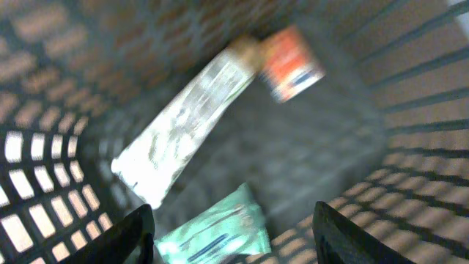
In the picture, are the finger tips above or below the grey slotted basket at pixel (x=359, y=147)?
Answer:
Below
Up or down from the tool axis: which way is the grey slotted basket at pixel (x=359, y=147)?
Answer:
Down
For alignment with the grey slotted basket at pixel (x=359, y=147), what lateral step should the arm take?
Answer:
Right 16.9cm
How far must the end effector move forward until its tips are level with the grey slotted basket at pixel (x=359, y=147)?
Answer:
Roughly 21.0cm
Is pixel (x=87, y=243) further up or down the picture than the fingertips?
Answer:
Down
